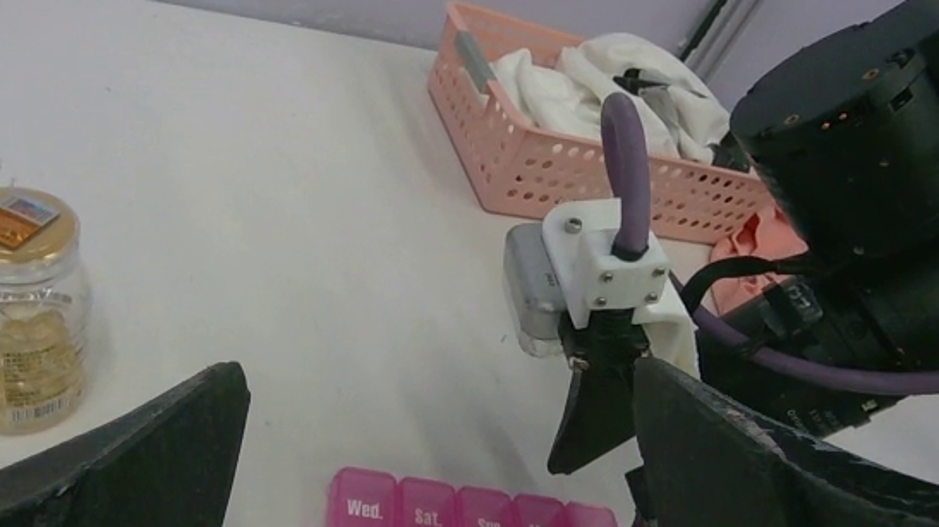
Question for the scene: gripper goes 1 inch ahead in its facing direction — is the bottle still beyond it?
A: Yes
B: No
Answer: A
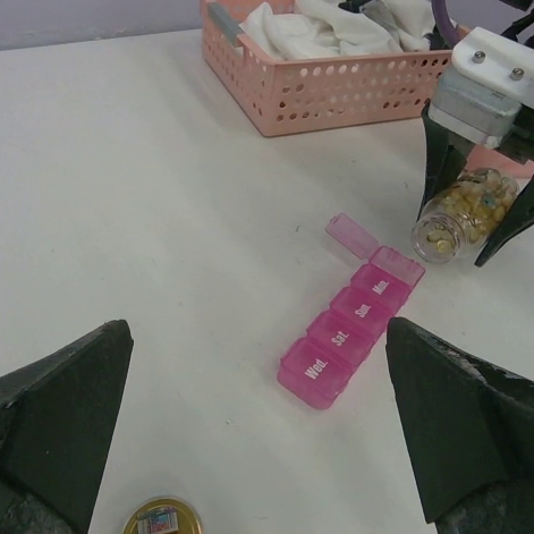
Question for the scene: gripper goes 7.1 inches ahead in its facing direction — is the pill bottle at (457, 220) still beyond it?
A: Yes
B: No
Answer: B
